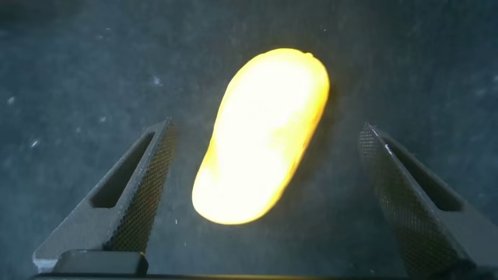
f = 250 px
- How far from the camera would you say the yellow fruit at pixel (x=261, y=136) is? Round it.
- Around 13 centimetres.
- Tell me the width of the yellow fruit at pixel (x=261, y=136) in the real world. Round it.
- The yellow fruit at pixel (x=261, y=136): about 5 centimetres.
